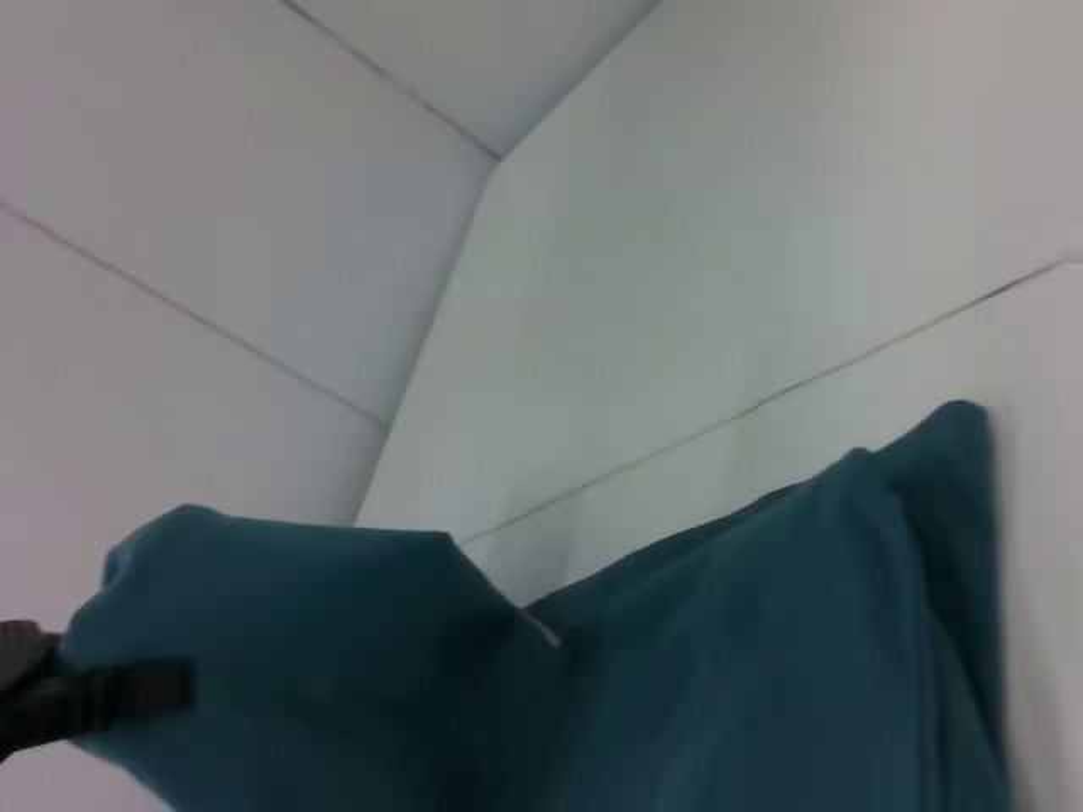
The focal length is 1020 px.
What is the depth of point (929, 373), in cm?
42.0
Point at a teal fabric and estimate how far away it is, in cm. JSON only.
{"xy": [791, 655], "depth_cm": 38.7}
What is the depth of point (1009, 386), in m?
0.38
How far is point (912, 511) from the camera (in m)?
0.38
